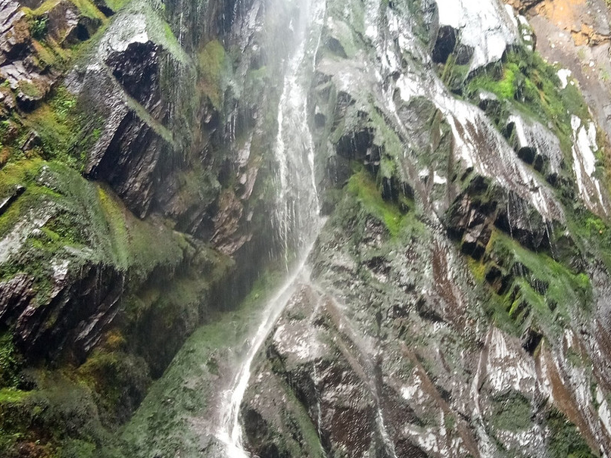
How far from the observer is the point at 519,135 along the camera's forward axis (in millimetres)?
12546

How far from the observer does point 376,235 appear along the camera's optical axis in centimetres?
1050

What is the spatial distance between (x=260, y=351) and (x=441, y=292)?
3.68 metres

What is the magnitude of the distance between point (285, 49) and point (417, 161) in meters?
7.33

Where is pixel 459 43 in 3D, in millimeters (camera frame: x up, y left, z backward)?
(5546, -4622, -15106)

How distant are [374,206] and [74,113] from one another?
622 cm

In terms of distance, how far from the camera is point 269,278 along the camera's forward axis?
12189 mm

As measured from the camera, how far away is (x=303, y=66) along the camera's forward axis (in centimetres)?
1579

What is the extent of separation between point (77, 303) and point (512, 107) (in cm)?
1128

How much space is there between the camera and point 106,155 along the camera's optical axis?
10.2m

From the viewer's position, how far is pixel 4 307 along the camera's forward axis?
7.67m

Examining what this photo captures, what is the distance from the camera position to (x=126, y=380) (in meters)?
9.28

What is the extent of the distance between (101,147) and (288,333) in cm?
505

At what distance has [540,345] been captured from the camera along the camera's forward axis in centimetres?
895

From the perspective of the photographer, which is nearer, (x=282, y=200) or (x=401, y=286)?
(x=401, y=286)

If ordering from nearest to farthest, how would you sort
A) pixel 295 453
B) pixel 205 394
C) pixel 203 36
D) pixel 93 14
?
1. pixel 295 453
2. pixel 205 394
3. pixel 93 14
4. pixel 203 36

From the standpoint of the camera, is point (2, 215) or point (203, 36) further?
point (203, 36)

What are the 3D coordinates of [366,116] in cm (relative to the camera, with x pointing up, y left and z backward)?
(270, -148, -1223)

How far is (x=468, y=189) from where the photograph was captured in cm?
1085

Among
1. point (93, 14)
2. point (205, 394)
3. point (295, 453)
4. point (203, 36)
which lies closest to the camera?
point (295, 453)

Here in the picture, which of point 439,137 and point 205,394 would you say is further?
point 439,137

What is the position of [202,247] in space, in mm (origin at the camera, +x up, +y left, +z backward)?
(-427, 2318, -11720)

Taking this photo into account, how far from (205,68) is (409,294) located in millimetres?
8130
